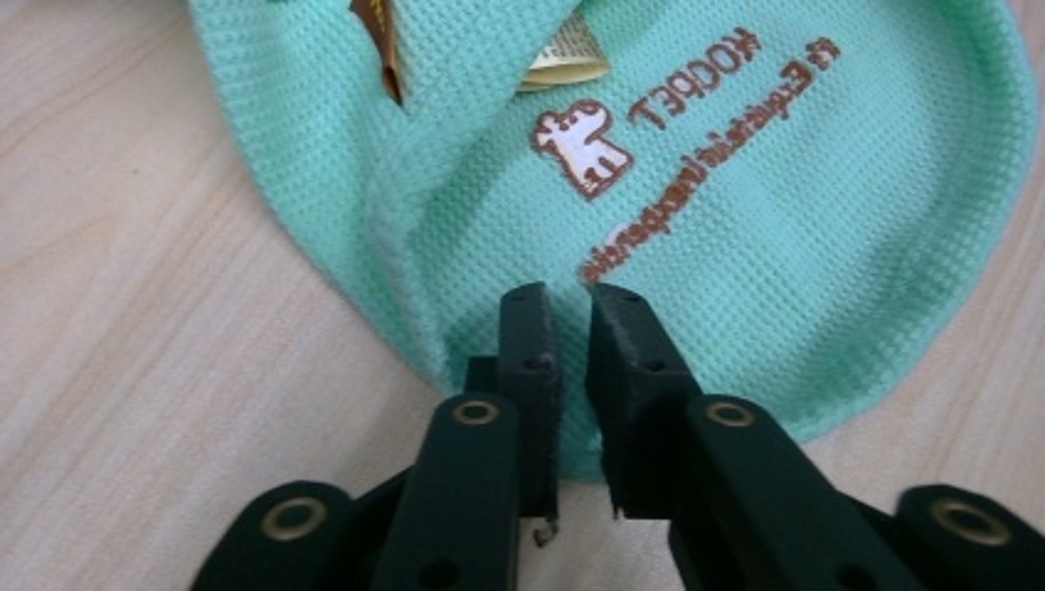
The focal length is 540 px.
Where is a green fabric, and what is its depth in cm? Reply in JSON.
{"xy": [807, 277], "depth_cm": 10.7}
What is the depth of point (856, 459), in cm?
10.9
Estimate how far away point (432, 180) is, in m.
0.10
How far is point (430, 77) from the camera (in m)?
0.10
